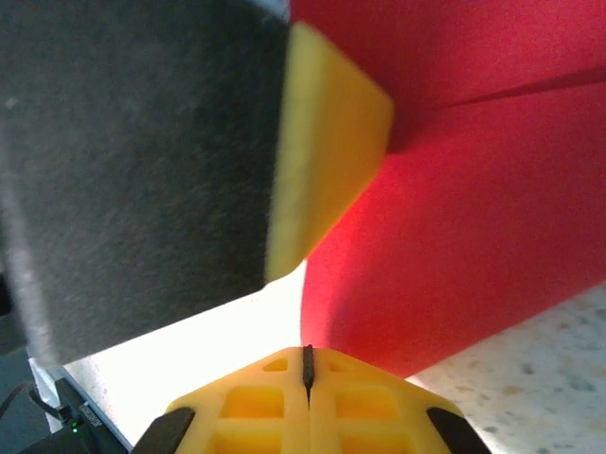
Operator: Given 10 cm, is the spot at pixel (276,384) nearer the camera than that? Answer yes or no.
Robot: Yes.
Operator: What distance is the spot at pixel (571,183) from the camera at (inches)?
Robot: The spot at pixel (571,183) sits about 2.4 in away.
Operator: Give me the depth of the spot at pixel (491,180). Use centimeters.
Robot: About 7.0 cm.
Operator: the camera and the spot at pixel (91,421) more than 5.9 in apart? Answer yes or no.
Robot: Yes.
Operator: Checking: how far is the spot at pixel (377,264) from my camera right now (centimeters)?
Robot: 9.2 cm or so.
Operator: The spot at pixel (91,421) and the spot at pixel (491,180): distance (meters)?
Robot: Looks like 0.414 m.
